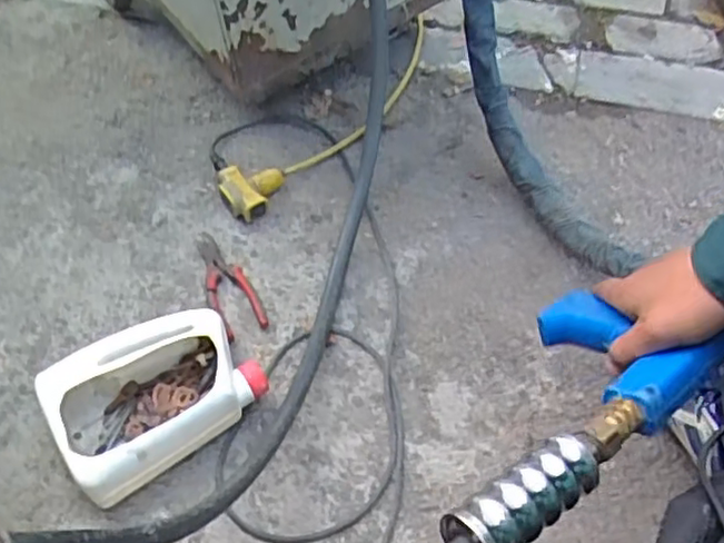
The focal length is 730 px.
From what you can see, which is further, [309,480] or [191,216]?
[191,216]

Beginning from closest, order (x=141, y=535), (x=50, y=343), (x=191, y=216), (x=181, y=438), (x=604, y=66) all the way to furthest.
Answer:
(x=141, y=535) < (x=181, y=438) < (x=50, y=343) < (x=191, y=216) < (x=604, y=66)

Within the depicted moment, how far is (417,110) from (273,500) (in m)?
0.634

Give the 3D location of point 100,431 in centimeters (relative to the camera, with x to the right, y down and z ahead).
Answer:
(-31.5, 19.2, 86.6)

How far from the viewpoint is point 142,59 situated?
1257 mm

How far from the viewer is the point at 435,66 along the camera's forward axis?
47.45 inches

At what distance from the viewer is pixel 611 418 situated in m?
0.500

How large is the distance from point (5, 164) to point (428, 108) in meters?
0.675

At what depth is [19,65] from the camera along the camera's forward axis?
126.3cm

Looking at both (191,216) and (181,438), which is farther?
(191,216)

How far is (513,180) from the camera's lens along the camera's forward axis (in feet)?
3.396

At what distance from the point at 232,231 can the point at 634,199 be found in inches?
22.40

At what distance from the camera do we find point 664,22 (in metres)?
1.235

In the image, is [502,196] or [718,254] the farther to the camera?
[502,196]

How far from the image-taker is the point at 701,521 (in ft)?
1.441

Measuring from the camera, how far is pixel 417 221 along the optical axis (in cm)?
103.8

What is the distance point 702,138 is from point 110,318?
893mm

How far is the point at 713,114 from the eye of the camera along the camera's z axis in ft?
3.706

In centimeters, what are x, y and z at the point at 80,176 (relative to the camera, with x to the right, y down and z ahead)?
(-43.6, -14.7, 111.2)

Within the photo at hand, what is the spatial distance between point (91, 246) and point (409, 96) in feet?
1.772

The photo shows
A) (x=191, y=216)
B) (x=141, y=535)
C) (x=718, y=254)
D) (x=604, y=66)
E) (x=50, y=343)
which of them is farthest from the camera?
(x=604, y=66)

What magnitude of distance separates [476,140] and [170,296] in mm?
510

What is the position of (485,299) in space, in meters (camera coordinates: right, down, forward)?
(0.161, 0.037, 0.963)
